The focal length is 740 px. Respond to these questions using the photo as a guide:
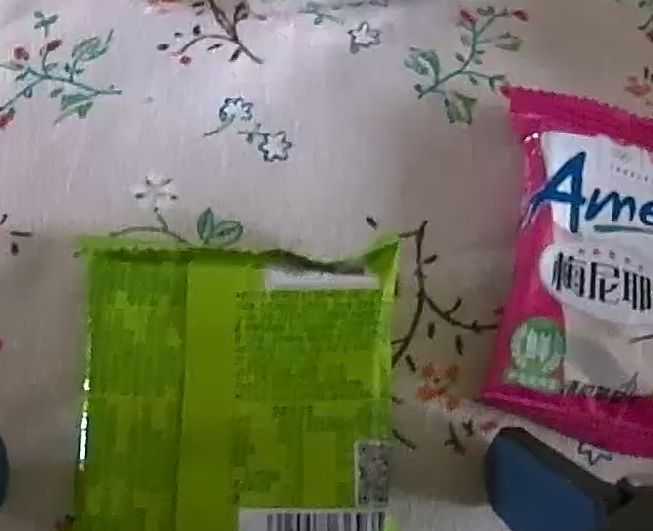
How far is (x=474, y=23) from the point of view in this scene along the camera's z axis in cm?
20.8

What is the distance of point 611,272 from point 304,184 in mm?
75

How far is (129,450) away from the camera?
13.4cm

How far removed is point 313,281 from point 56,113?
0.085m

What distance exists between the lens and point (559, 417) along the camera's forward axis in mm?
152

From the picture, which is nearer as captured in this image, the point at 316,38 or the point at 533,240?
the point at 533,240

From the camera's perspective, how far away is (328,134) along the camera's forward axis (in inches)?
7.22

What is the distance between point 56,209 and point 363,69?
0.290 feet

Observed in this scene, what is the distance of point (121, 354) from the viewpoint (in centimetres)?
14.1

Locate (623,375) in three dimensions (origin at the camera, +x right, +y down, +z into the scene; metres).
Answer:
(0.066, 0.024, 0.151)

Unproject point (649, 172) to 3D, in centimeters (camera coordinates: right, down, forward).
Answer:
(8.2, -2.3, 17.2)

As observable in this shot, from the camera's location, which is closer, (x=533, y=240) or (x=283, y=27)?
(x=533, y=240)

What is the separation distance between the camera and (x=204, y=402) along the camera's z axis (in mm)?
139

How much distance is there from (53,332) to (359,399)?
6.8cm

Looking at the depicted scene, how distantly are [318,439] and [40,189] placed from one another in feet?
0.300

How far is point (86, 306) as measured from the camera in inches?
6.20

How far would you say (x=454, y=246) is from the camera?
172mm

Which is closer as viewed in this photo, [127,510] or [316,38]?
[127,510]

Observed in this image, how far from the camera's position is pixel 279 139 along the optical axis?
181 mm

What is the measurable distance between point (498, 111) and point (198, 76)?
0.265ft

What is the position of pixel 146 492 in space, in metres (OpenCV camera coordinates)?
(-0.033, 0.043, 0.131)

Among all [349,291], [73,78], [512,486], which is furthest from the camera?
[73,78]

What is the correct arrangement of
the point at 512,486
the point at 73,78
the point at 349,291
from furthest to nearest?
the point at 73,78 > the point at 349,291 > the point at 512,486
